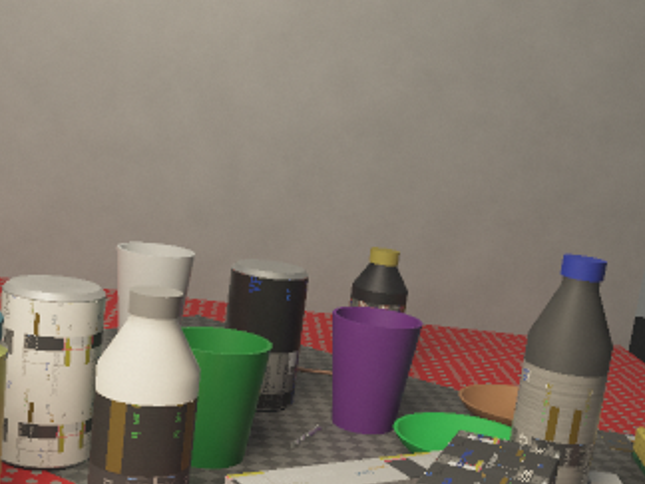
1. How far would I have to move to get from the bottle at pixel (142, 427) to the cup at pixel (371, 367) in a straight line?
286mm or so.
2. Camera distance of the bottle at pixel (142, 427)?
About 575mm.
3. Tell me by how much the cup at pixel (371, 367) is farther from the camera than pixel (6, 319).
Something like 147mm.
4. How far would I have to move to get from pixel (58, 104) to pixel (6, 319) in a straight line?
Straight line: 611mm.
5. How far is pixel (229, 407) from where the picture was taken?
Roughly 714mm.
